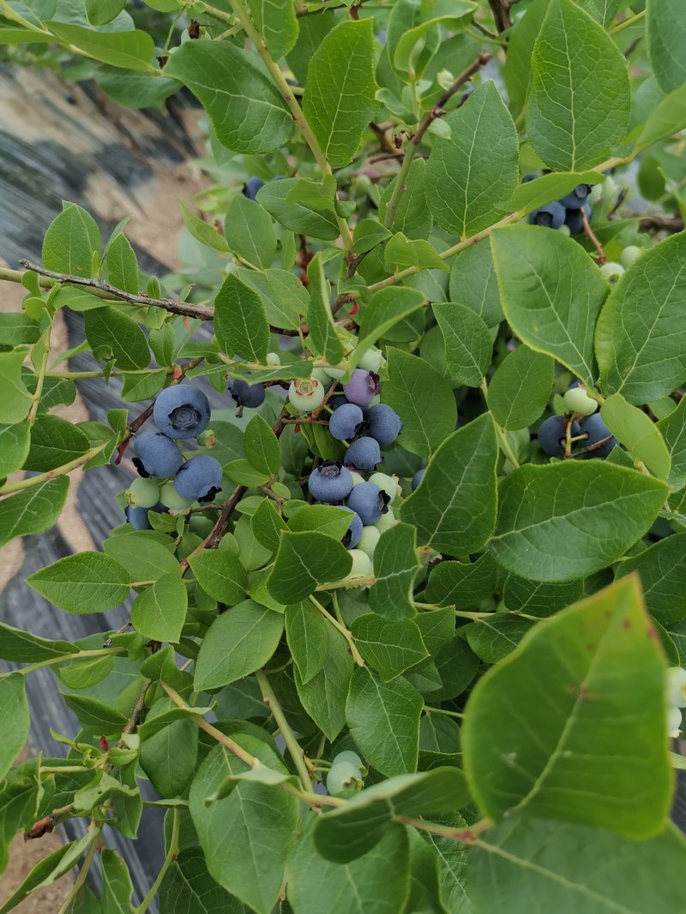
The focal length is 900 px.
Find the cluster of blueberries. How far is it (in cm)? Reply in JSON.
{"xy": [577, 431], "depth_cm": 31.6}
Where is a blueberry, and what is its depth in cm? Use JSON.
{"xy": [181, 411], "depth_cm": 26.8}
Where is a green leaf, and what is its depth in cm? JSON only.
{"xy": [577, 721], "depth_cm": 15.6}
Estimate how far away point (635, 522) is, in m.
0.209
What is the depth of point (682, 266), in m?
0.233
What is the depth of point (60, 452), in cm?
26.3
